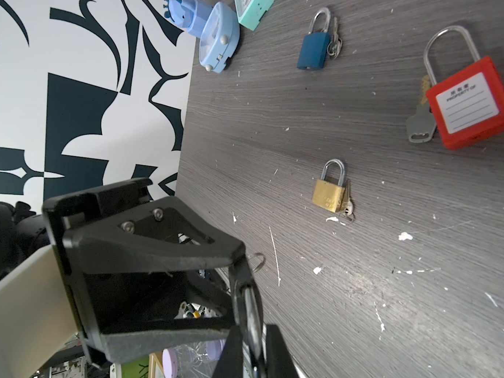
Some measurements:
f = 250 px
True or false: from the camera, it is false that the brass padlock is left of the key at (422, 122)?
[1] false [2] true
1
The gripper is over the key at (422, 122) and must go to the brass padlock. Which way across the image should it move, left or right?
[1] right [2] left
2
